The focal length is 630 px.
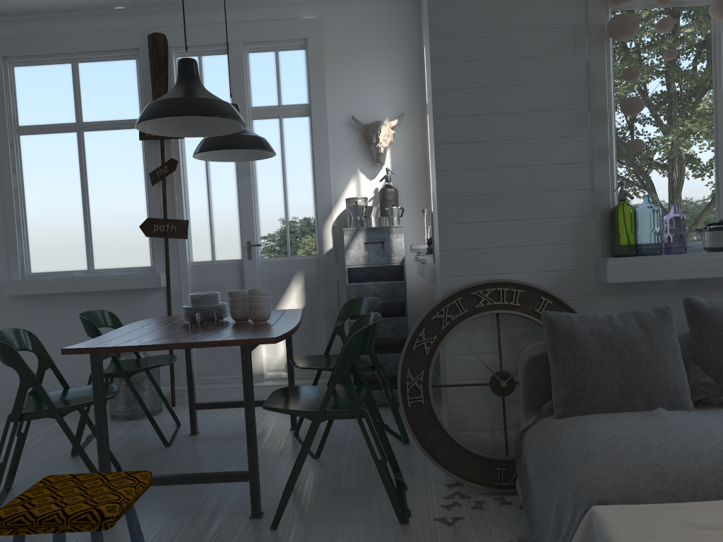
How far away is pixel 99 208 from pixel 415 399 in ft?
13.1

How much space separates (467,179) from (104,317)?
10.2ft

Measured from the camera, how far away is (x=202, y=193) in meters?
5.93

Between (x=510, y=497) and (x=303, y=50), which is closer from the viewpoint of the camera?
(x=510, y=497)

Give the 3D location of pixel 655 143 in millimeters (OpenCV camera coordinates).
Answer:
(1655, -781, 3522)

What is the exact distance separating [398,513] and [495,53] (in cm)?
248

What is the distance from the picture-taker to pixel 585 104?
11.3 ft

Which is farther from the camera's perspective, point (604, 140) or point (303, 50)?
point (303, 50)

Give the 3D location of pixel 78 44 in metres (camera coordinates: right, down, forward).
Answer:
(-2.63, -2.20, 5.80)

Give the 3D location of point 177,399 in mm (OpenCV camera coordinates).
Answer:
(-1706, 1090, 5805)

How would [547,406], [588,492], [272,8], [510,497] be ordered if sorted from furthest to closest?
[272,8]
[510,497]
[547,406]
[588,492]

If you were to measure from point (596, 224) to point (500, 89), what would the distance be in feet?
3.02

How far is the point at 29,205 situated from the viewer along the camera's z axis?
597 cm

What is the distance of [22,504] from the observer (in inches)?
82.3

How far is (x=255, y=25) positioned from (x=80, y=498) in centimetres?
478

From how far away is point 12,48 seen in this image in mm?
5811

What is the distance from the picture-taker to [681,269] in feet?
10.9

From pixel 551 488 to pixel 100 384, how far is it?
2.21 meters

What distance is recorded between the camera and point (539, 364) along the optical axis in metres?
3.03

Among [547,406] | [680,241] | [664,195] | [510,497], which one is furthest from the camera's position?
[680,241]

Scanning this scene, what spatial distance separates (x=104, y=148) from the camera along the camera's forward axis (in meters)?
5.92

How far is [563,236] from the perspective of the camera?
138 inches

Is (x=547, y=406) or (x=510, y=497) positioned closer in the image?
(x=547, y=406)
